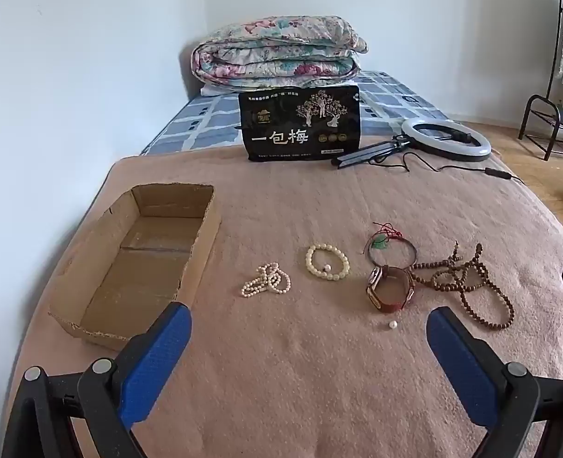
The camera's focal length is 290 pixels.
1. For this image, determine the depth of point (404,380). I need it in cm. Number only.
23.7
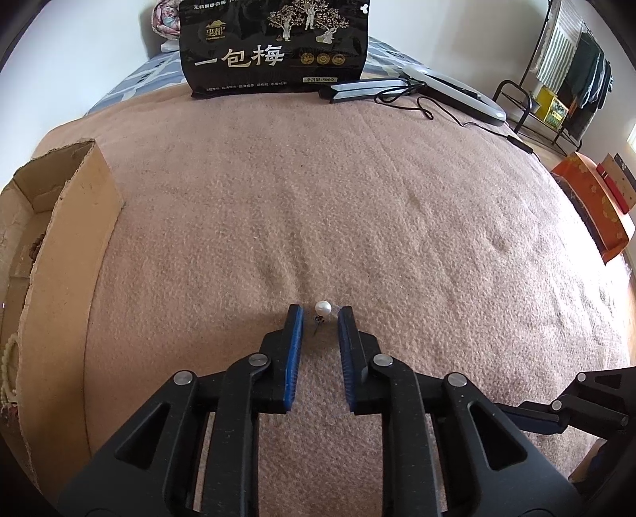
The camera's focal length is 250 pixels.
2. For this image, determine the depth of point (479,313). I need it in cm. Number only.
13.4
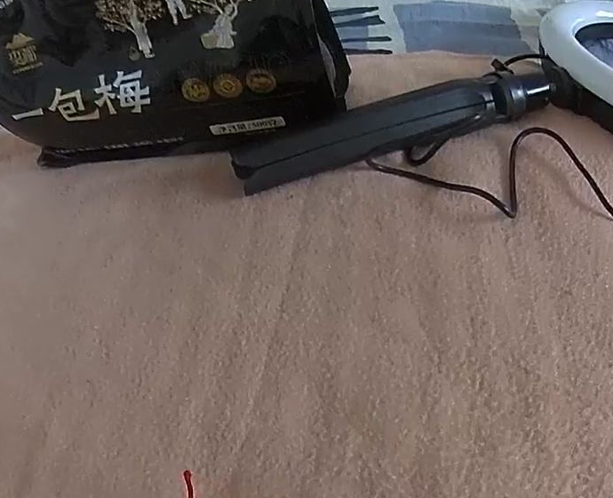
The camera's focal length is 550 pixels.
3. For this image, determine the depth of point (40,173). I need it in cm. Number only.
38.1
